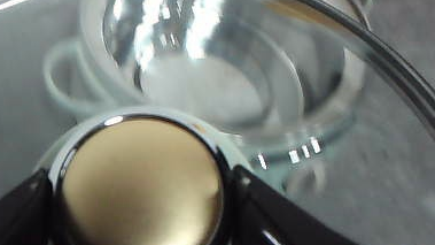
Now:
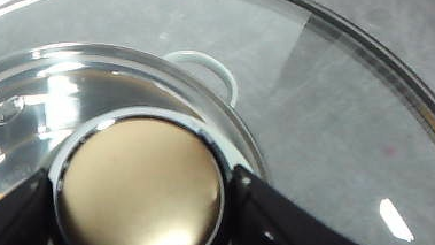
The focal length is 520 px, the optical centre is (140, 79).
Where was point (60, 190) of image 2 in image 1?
moved
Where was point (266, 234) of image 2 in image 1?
on the gripper
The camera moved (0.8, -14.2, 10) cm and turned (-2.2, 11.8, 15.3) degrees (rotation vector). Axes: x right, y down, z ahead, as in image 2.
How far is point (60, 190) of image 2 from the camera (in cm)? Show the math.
Same point in image 1: it moved, so can't triangulate
Depth by eye ≈ 11.6 cm
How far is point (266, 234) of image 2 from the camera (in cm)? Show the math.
Same point in image 1: it moves with the camera, so can't triangulate
Depth by eye ≈ 9.8 cm
